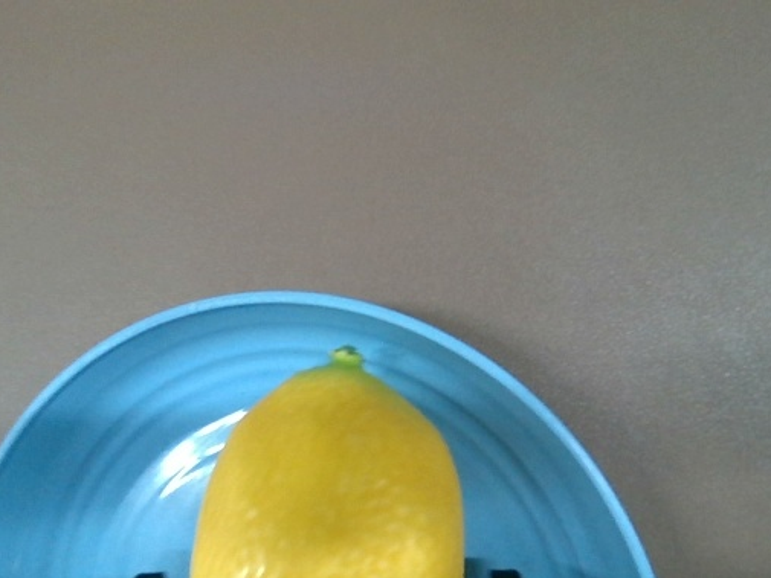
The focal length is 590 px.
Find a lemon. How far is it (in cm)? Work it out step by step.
Location: (330, 540)
Endpoints: (194, 539), (464, 539)
Size in pixels = 464 - 194 = 270 px
Physical size ≈ 5.7 cm
Distance = focal length * physical size / size in pixels = 590 * 5.7 / 270 = 12.5 cm
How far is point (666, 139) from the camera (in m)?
0.154
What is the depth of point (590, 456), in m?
0.147
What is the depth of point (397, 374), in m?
0.160
